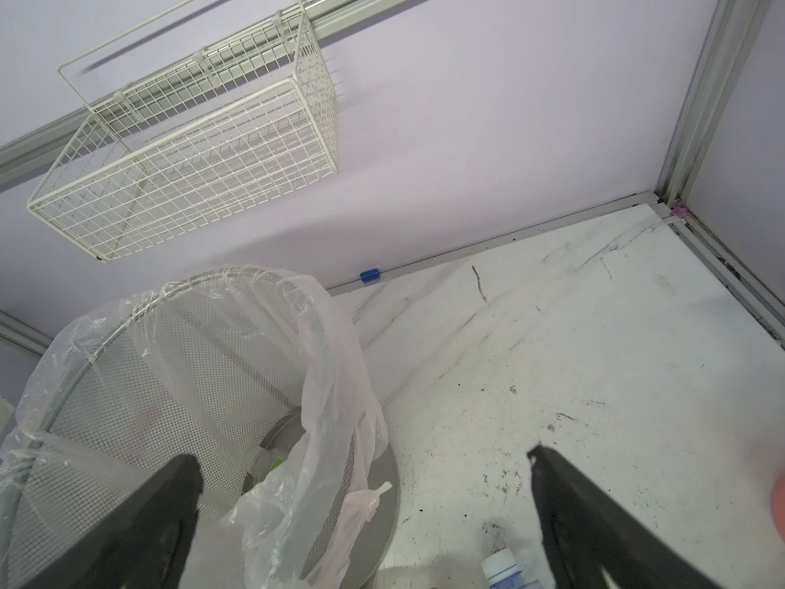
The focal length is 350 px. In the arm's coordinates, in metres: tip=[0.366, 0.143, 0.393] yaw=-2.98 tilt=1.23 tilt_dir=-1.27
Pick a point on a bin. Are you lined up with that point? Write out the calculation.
Bin: pixel (192, 372)
Where the gripper would land if it went straight down: (489, 564)
Gap right in the image ≈ -0.269 m
Gap up in the image ≈ 0.158 m
Image right, in the arm's axes = (cos(yaw), sin(yaw)) = (cos(-2.98), sin(-2.98)) = (-0.987, -0.161)
Image up, in the arm's axes = (-sin(yaw), cos(yaw)) = (0.161, -0.987)
Move = gap right · image right + gap up · image up = -0.269 · (-0.987, -0.161) + 0.158 · (0.161, -0.987) = (0.291, -0.113) m
New position = tip + move = (0.366, 0.143) + (0.291, -0.113) = (0.657, 0.030) m
Distance to move = √(0.291² + (-0.113)²) = 0.312 m
Lined up (within 0.02 m)? 0.312 ≥ 0.02, so no
